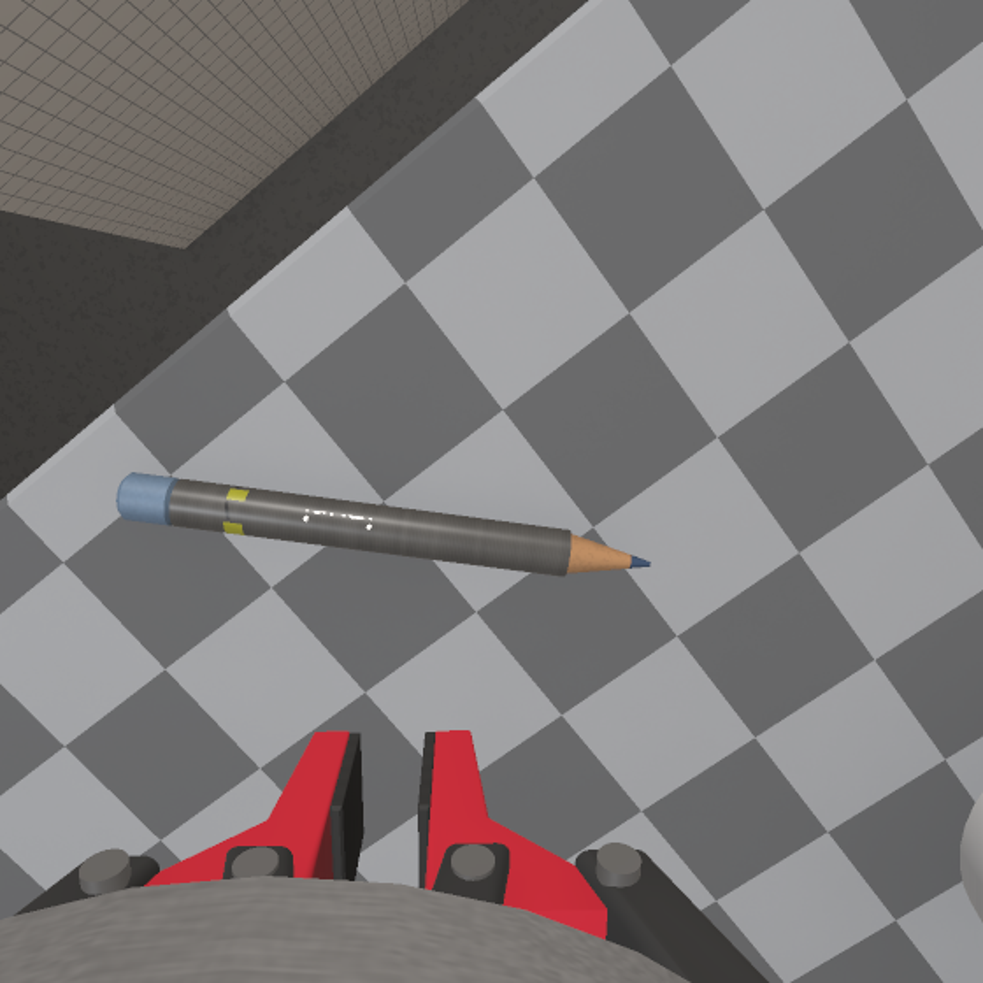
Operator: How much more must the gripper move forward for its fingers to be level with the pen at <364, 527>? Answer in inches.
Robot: 1.7 in.
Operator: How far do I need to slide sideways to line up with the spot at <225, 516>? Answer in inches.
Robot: Left by 1.4 in.
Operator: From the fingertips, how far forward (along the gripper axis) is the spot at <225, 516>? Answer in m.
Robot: 0.044 m.
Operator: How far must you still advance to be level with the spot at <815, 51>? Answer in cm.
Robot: 5.1 cm.
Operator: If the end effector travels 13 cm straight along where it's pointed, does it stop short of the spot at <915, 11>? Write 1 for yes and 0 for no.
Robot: 0
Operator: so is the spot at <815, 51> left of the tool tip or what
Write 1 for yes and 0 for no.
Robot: 0
